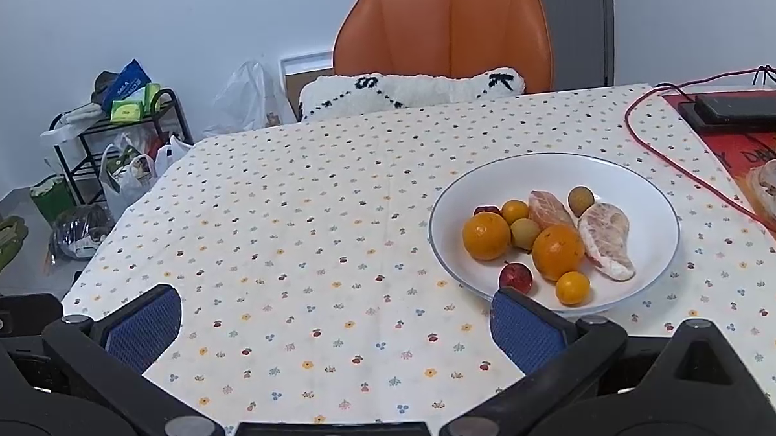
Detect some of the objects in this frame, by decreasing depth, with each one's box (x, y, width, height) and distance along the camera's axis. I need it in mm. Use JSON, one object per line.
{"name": "black metal cart", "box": [50, 88, 144, 117], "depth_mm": 2001}
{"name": "white plastic bag", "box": [204, 60, 92, 77], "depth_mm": 1781}
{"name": "white plastic bag", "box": [99, 144, 57, 79], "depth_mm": 1739}
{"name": "white plastic bag", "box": [154, 135, 38, 43], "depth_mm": 1658}
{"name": "orange fruit", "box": [501, 200, 28, 25], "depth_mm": 392}
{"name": "peeled pomelo segment", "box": [528, 190, 47, 39], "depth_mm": 382}
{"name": "orange fruit", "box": [462, 212, 49, 49], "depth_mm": 362}
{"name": "peeled pomelo segment", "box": [578, 202, 57, 79], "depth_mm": 346}
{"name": "orange fruit", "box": [532, 224, 52, 58], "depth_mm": 323}
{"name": "white plate", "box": [429, 152, 250, 166], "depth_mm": 321}
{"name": "orange fruit", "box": [555, 271, 35, 35], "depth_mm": 304}

